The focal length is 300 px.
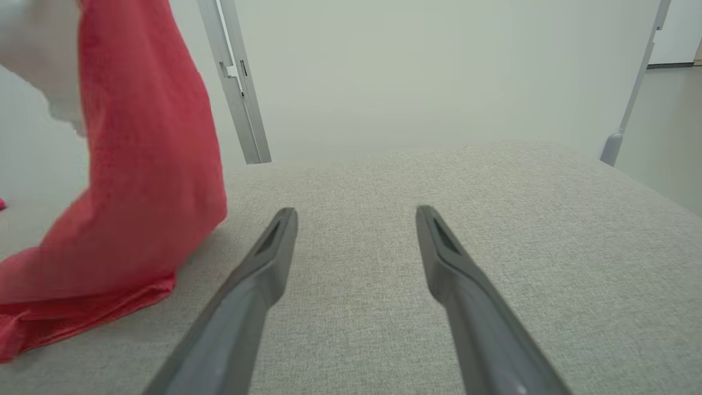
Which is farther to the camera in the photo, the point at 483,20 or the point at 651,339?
the point at 483,20

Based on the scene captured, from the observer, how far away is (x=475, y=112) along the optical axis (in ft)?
2.521

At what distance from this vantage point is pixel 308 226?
1.038ft

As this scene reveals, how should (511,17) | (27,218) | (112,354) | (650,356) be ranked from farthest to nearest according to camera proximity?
(511,17) > (27,218) > (112,354) > (650,356)

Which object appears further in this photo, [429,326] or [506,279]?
[506,279]

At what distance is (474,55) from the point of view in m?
0.698

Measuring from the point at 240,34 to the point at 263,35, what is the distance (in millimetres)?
51

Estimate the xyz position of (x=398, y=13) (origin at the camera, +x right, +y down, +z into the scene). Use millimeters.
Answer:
(106, -409, 648)

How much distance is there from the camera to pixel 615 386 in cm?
17.5

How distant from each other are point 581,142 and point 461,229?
76.3 centimetres

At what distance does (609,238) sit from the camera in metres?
0.276

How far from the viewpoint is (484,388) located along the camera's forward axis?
0.059 meters

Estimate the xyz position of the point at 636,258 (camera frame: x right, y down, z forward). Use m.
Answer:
(0.247, 0.052, 0.253)

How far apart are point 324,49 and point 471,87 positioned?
14.67 inches

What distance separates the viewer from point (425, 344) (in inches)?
8.11

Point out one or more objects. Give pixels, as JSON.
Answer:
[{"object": "hanging garment", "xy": [141, 174]}]

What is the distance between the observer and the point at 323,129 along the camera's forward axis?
0.780 m

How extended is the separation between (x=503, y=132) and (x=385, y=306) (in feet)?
2.390
